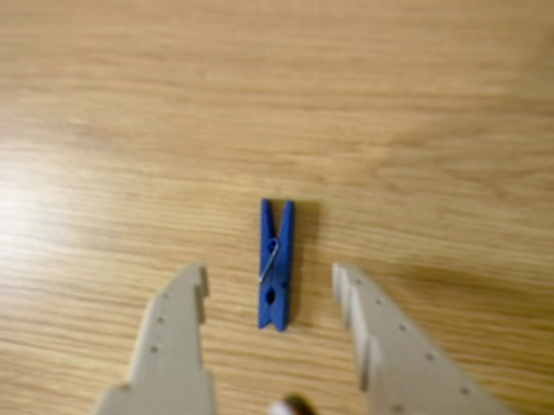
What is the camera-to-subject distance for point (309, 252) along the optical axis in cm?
16.0

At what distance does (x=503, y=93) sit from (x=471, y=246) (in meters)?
0.071

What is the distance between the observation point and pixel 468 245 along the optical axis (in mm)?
147

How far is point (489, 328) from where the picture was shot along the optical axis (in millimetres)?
142

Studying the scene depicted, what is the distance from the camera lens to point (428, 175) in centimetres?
15.3

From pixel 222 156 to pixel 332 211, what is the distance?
5.2 cm

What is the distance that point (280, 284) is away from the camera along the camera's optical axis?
15.5cm

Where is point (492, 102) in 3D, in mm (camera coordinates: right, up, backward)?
(99, 42, -149)

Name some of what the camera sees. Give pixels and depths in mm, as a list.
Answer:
- peg (275,264): 157 mm
- tabletop (415,104): 156 mm

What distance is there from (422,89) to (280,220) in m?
0.084

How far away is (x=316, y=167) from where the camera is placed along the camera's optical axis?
16.3 centimetres

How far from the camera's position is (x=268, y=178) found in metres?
0.165

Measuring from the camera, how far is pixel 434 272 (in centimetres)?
14.9

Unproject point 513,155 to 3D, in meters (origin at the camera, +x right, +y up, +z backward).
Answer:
(0.108, 0.018, -0.146)

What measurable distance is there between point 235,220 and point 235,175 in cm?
1.9
